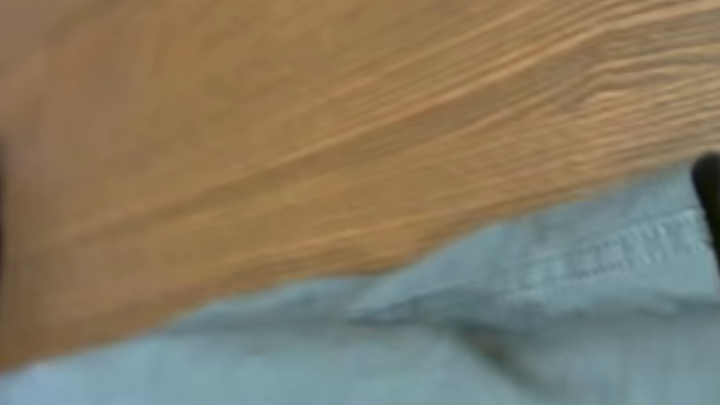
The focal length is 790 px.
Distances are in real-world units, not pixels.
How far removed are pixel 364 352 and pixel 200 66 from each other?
0.225 meters

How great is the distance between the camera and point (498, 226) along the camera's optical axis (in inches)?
10.47

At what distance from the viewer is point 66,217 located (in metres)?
0.533

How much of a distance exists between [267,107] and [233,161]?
0.033 meters

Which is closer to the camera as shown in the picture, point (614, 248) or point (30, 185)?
point (614, 248)

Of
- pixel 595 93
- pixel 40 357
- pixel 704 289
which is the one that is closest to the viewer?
pixel 704 289

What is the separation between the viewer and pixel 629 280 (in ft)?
0.732

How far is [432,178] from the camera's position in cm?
29.7

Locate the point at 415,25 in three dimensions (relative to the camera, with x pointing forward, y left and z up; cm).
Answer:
(31.9, -2.3, 7.2)

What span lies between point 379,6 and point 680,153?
161 mm

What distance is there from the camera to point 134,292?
449mm

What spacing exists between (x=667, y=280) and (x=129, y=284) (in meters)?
0.320

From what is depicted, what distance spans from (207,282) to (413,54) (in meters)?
0.158

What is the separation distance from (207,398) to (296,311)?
5.0 centimetres

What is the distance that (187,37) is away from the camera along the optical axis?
0.459 meters

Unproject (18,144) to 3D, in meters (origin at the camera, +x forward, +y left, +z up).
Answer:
(0.617, 0.243, 0.043)

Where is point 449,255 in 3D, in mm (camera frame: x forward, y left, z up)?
(282, -33, -19)

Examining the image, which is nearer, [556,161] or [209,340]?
[556,161]

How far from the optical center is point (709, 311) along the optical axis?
0.201 metres

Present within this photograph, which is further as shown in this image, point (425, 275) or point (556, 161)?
point (425, 275)

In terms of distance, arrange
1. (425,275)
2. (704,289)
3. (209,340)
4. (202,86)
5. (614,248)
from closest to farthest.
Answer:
(704,289), (614,248), (425,275), (209,340), (202,86)

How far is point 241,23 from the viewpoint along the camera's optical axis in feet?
1.377

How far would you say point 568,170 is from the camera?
25.1cm
